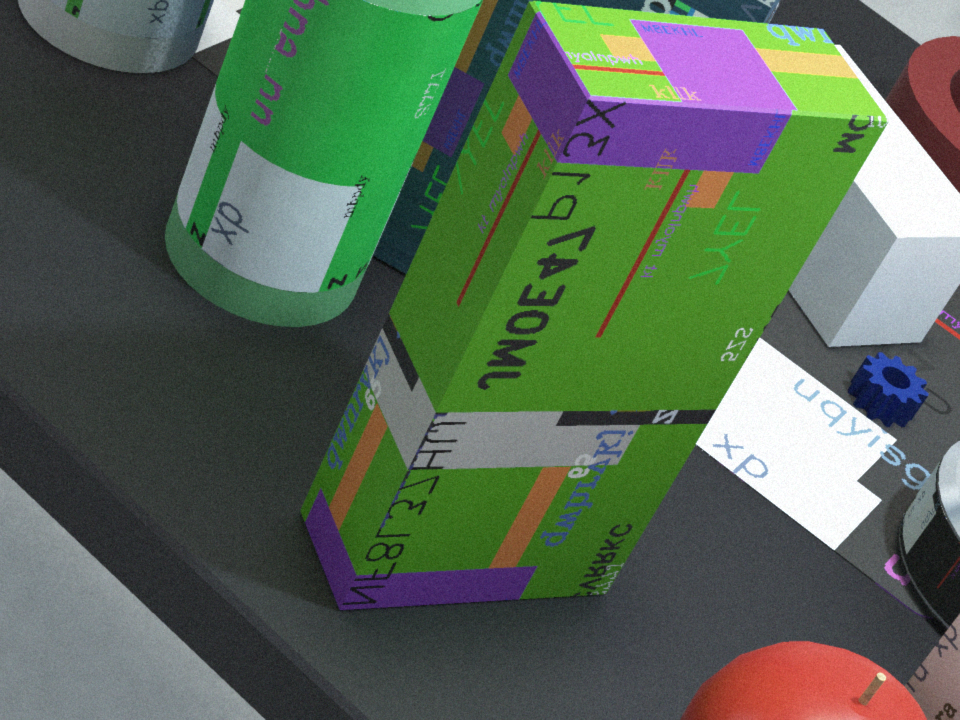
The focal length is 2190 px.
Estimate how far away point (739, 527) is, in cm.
69.3
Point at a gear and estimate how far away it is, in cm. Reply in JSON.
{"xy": [888, 390], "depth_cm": 75.4}
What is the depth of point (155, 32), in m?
0.743
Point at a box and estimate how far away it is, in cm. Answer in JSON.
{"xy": [583, 301], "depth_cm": 54.5}
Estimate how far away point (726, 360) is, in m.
0.584
